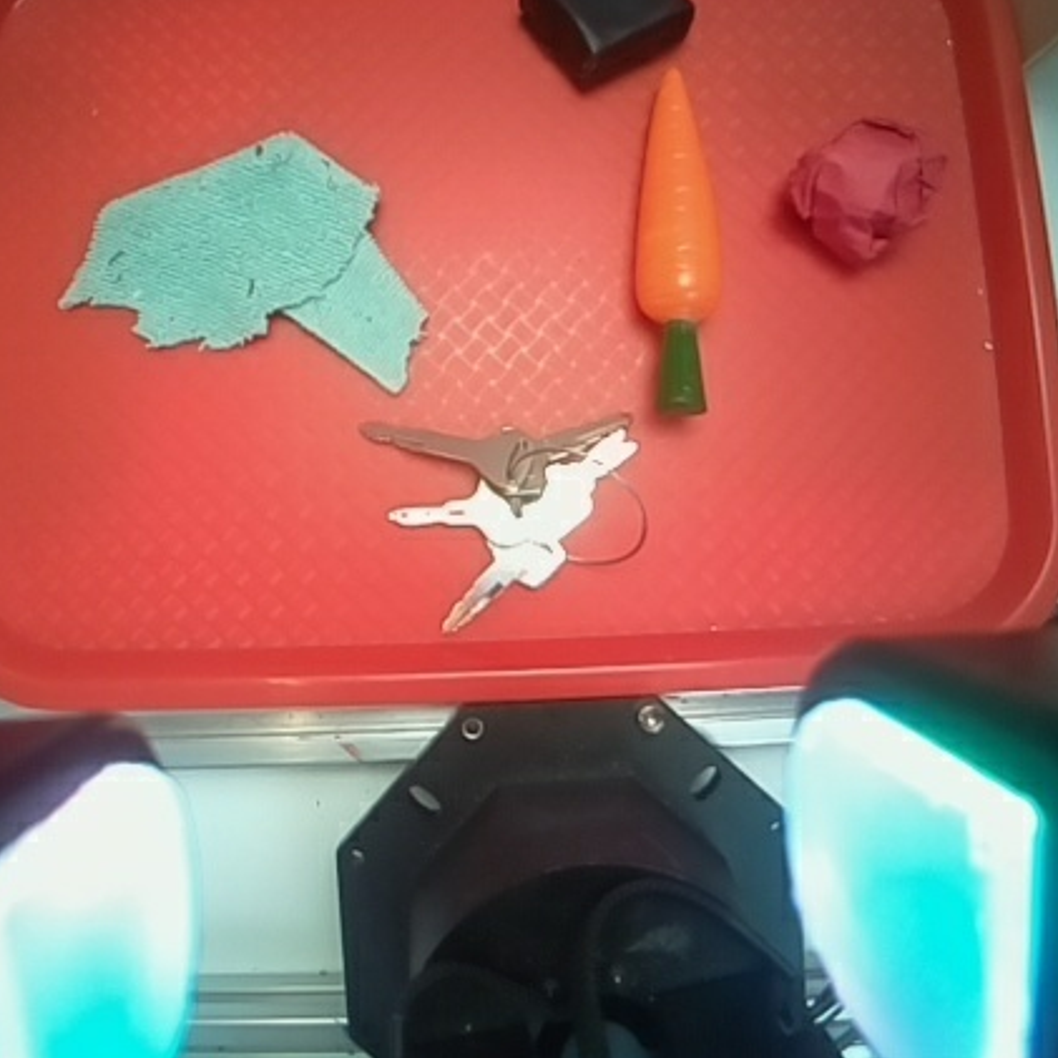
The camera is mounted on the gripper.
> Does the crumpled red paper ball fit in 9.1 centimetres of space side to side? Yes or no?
yes
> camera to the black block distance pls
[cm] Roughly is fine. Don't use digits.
twenty-eight centimetres
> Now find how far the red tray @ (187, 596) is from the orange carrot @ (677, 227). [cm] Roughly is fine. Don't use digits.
twenty-one centimetres
